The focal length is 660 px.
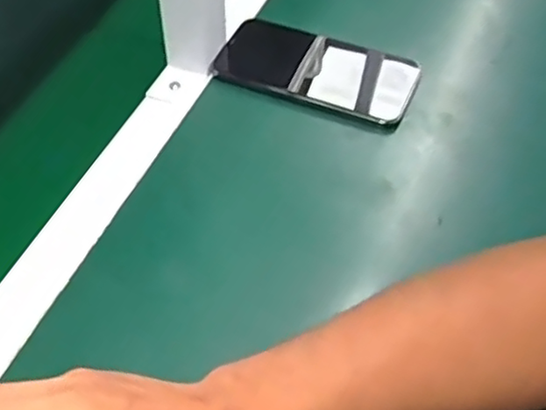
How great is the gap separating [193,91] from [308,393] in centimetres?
29.6

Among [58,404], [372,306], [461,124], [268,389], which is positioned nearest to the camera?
[58,404]

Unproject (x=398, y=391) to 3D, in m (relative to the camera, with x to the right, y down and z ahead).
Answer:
(0.061, 0.092, 0.337)

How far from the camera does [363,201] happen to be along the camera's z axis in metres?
0.489

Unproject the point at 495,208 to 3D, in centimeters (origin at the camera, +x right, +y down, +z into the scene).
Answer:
(16.0, 0.2, 50.7)

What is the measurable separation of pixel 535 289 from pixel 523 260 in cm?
2.4

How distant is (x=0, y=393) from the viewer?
10.81 inches

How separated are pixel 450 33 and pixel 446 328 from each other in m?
0.404

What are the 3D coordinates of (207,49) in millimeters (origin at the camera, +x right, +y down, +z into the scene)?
(-54, -128, 537)

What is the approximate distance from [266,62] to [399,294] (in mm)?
251

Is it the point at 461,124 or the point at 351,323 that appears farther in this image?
the point at 461,124

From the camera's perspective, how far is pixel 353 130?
20.15 inches

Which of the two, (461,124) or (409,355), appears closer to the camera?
(409,355)

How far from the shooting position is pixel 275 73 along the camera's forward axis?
534 mm

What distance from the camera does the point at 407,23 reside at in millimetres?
671

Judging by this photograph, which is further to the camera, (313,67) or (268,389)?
(313,67)

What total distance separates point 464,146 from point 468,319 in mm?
210

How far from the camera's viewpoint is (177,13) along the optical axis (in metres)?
0.512

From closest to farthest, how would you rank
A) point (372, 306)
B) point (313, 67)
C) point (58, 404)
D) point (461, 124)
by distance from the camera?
1. point (58, 404)
2. point (372, 306)
3. point (461, 124)
4. point (313, 67)

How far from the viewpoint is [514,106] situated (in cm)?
54.4

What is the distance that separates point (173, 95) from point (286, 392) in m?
0.288

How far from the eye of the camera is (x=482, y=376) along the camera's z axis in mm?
345

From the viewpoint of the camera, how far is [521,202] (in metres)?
0.517
